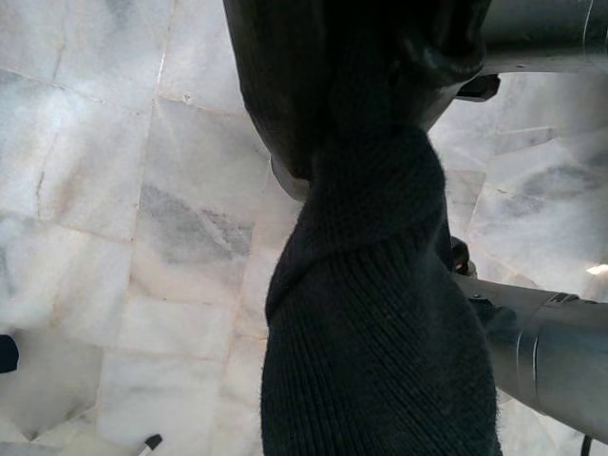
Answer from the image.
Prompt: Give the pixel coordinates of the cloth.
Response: x=379, y=324

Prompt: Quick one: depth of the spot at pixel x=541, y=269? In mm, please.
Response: Approx. 838 mm

